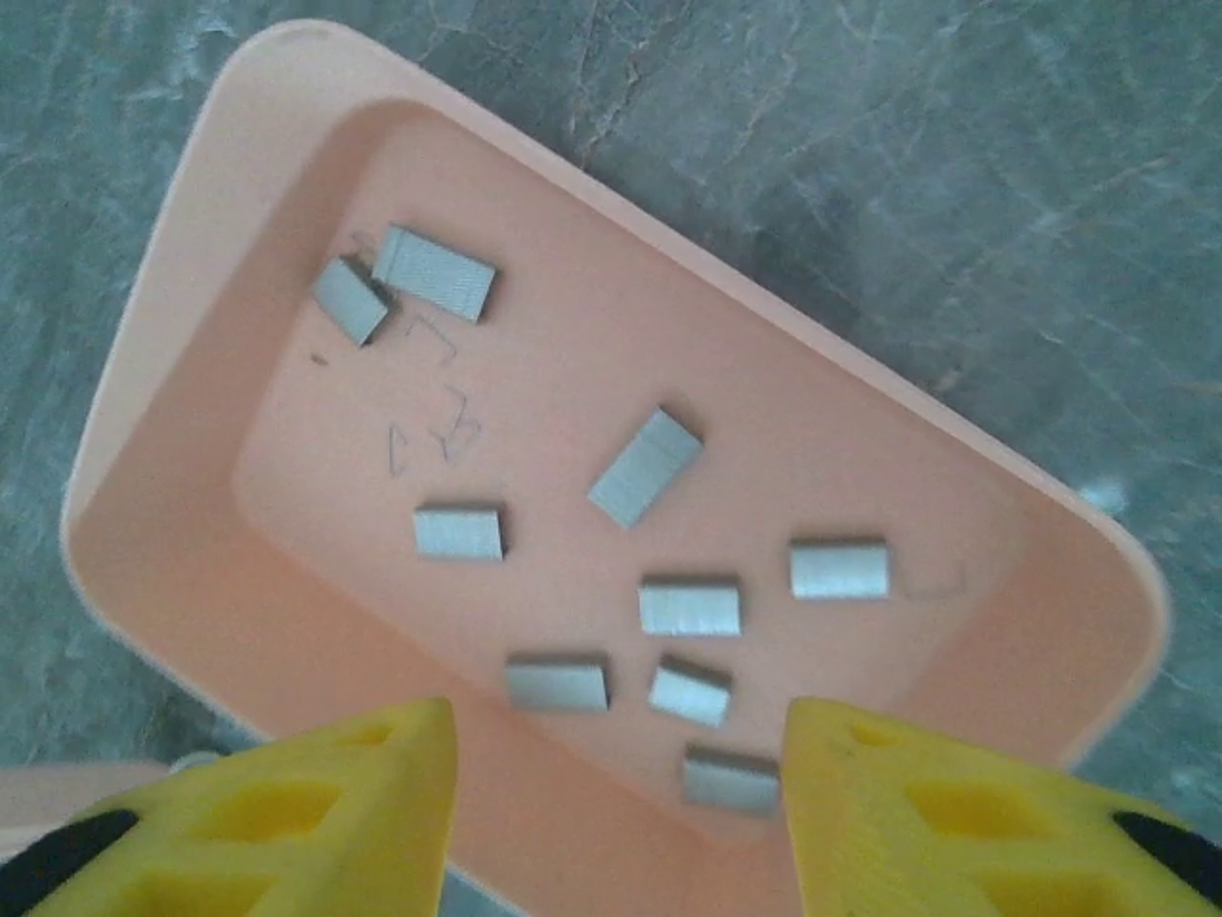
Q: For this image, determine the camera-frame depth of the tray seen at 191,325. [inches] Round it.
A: roughly 6 inches
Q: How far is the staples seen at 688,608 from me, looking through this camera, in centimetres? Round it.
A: roughly 17 centimetres
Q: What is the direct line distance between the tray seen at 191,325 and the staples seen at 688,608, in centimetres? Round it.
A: roughly 12 centimetres
